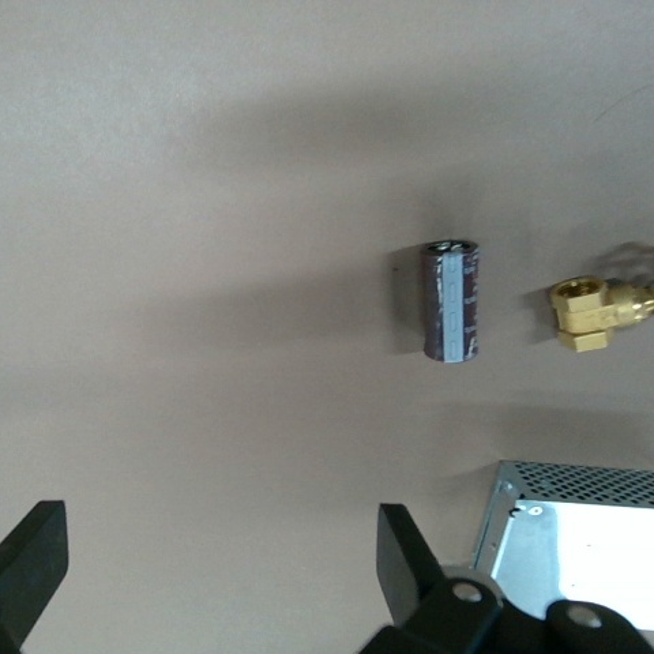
**Could you tell me the width of the capacitor at (448, 262)?**
About 3 cm

**How much length does the capacitor at (448, 262) have?**
About 7 cm

**Is the silver box at (570, 532) or the capacitor at (448, 262) the nearer one?**
The capacitor

**If I'm looking through this camera, how far away is the valve at (592, 305)?**
About 28 cm

